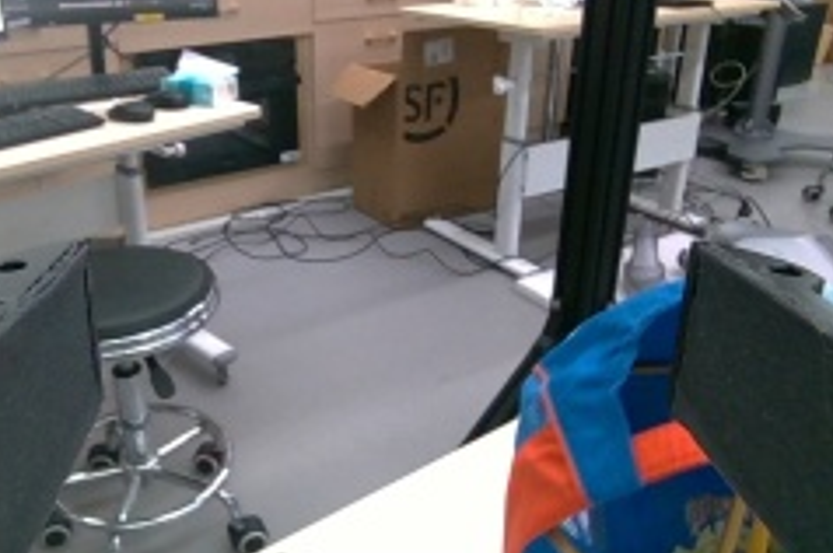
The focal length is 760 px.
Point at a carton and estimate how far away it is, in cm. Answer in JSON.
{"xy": [428, 103], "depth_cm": 244.6}
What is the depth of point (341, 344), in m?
1.905
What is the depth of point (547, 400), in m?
0.261
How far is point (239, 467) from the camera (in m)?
1.487
